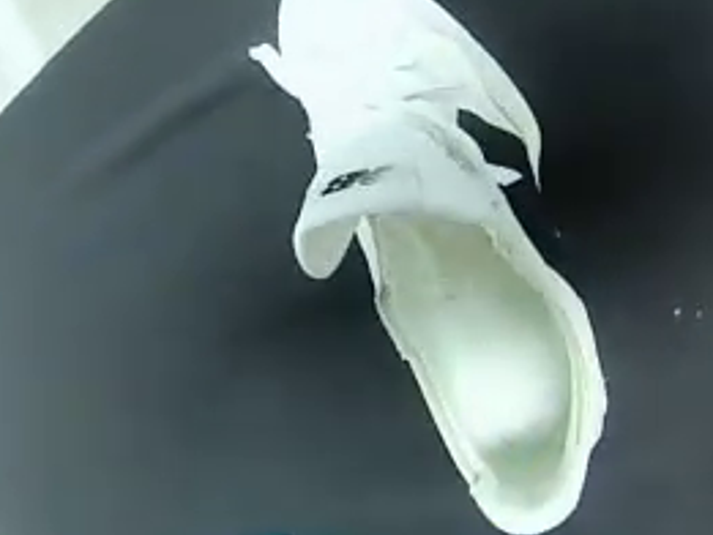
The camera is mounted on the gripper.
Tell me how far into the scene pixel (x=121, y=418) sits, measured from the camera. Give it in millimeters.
411
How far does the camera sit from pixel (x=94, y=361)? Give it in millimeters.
411
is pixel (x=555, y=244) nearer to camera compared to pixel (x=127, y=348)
Yes
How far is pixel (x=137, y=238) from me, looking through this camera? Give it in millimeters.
384
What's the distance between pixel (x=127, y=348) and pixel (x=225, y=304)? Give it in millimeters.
94
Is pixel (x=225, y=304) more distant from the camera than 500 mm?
No
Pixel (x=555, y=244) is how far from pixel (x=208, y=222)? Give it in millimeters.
216
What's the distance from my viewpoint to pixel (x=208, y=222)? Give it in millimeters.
367
